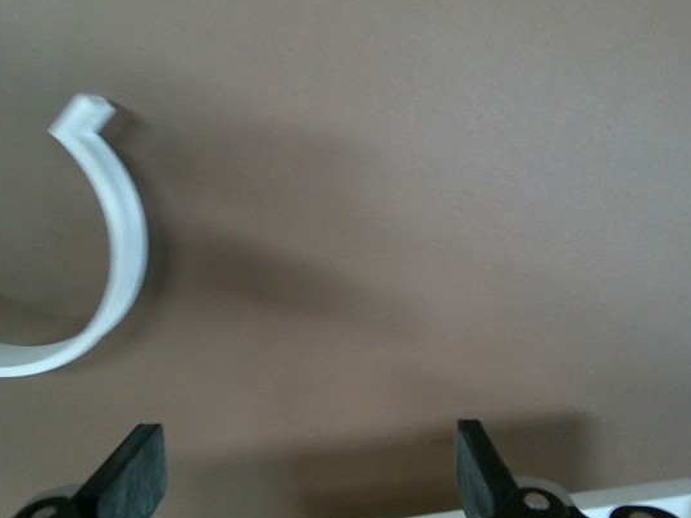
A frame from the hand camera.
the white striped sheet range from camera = White striped sheet not visible.
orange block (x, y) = Not in this picture.
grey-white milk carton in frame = NO.
